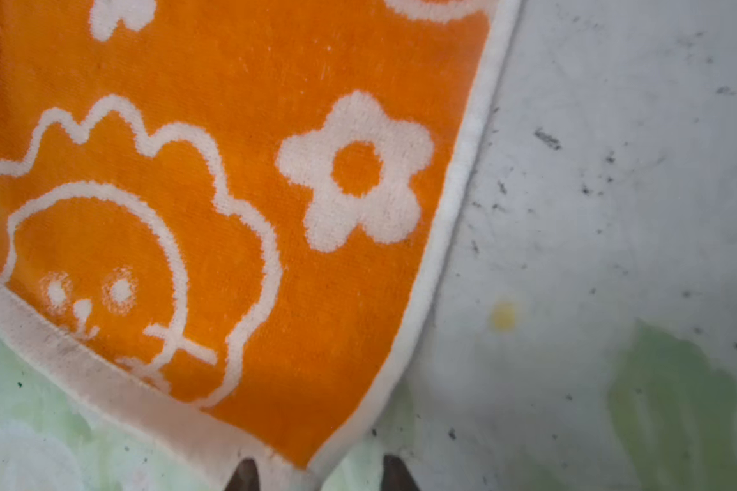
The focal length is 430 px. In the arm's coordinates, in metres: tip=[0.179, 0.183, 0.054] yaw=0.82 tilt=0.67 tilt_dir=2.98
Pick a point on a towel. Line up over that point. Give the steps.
Towel: pixel (248, 2)
Spot straight below the gripper: (368, 422)
Error right in the picture ≈ -0.044 m
Error up in the picture ≈ 0.137 m
Picture right, in the arm's axes = (cos(yaw), sin(yaw)) = (cos(0.82), sin(0.82)) = (0.682, 0.731)
Picture up, in the arm's axes = (-sin(yaw), cos(yaw)) = (-0.731, 0.682)
Move = error right × picture right + error up × picture up = -0.044 × (0.682, 0.731) + 0.137 × (-0.731, 0.682) = (-0.130, 0.061) m
Goal = tip + move = (0.179, 0.183) + (-0.130, 0.061) = (0.049, 0.244) m
Length of the move = √((-0.130)² + 0.061²) = 0.144 m
Lined up before the move (within 0.02 m)? 0.144 ≥ 0.02, so no
